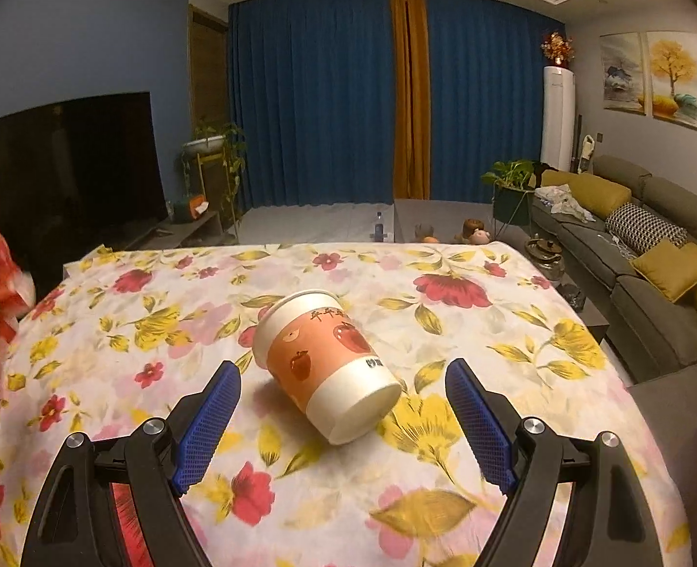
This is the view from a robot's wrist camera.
Query: Please identify which of the spot at x=215, y=54 and the spot at x=380, y=491 is nearest the camera. Reply in plain English.
Result: Looks like the spot at x=380, y=491.
Query: Would you say the spot at x=588, y=290 sits under 0.7 meters away from the camera? Yes or no?
Result: No
Query: In three-dimensional space, how far apart are the spot at x=126, y=419 and the spot at x=173, y=180, in m? Reply in plain English.
Result: Around 2.11 meters.
Query: Could you estimate how far the spot at x=235, y=350 is from the camera, in m? Reply in plain English.
Result: 0.24 meters, roughly.
